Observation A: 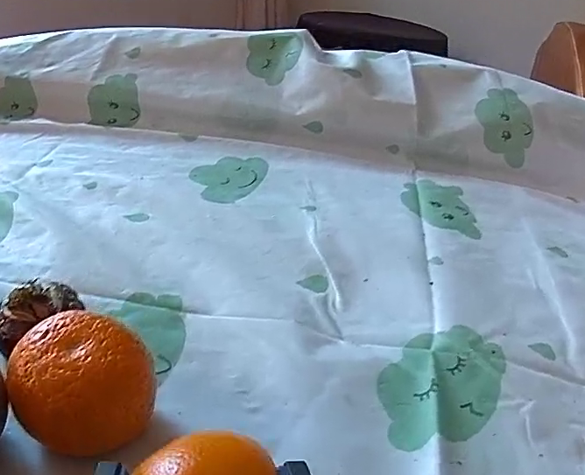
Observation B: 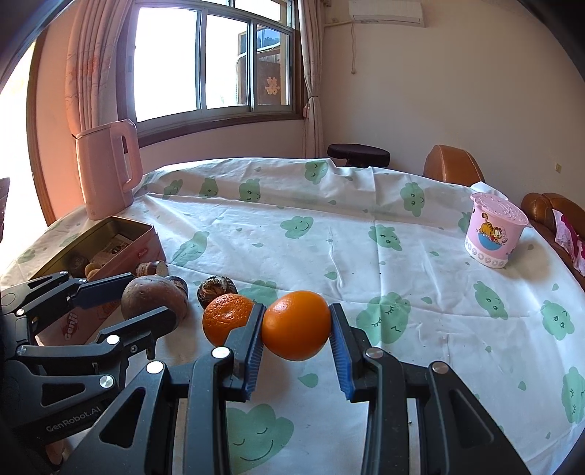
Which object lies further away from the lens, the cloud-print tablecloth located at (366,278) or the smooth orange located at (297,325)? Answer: The cloud-print tablecloth
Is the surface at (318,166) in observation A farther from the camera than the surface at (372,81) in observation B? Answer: Nope
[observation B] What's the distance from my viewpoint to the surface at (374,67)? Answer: Approximately 160.7 cm
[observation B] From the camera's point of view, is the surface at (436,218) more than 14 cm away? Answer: Yep
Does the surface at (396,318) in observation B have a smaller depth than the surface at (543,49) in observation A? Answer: Yep
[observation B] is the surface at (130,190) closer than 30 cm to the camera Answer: Nope
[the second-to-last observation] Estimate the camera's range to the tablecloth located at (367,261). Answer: Approximately 24.8 cm
